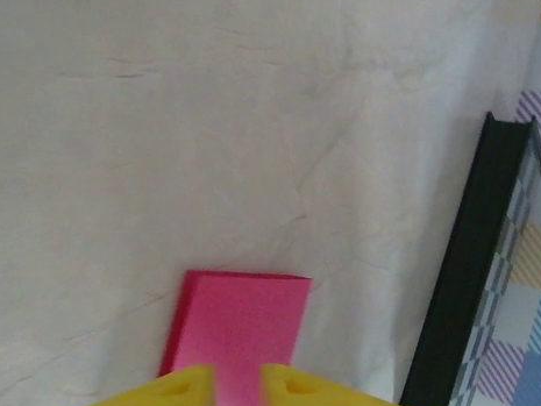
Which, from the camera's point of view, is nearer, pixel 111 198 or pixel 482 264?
pixel 111 198

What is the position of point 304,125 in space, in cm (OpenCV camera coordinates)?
(1.6, -3.7, 22.2)

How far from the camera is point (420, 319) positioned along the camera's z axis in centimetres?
46.9

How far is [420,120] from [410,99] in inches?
1.15

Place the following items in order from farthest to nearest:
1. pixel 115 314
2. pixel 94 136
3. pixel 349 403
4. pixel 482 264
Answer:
1. pixel 482 264
2. pixel 115 314
3. pixel 94 136
4. pixel 349 403

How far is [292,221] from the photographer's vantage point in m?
0.233

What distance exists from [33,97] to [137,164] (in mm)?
40

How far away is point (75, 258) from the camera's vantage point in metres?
0.135

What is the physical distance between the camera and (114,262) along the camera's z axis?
0.486 feet

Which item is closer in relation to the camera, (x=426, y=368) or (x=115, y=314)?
(x=115, y=314)

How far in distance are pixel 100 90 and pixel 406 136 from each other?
0.812ft

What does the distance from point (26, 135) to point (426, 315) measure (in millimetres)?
451

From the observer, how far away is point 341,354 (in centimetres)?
32.3

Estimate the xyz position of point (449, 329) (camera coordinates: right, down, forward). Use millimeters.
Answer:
(180, 128, 470)

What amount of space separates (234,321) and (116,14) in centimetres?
13.1

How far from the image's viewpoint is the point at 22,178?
117 mm

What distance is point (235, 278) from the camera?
0.191m

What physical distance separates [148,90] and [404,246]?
285 millimetres

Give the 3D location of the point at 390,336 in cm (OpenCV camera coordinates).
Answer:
(10.4, 11.7, 40.3)

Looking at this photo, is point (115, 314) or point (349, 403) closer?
point (349, 403)

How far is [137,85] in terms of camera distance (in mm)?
141

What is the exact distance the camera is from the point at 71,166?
12.8 centimetres

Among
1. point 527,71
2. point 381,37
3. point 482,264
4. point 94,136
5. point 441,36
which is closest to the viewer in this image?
point 94,136
